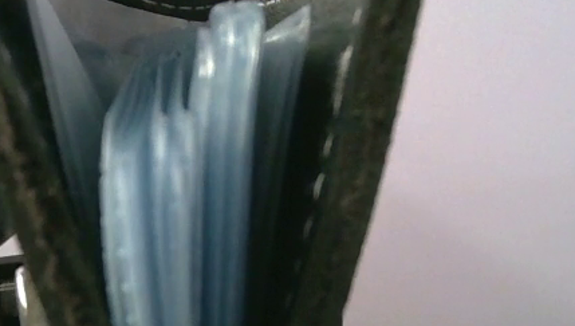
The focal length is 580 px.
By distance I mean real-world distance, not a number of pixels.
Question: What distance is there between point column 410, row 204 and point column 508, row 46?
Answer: 7.5 inches

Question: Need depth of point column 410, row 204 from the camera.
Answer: 25.9 inches

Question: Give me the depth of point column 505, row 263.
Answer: 27.5 inches

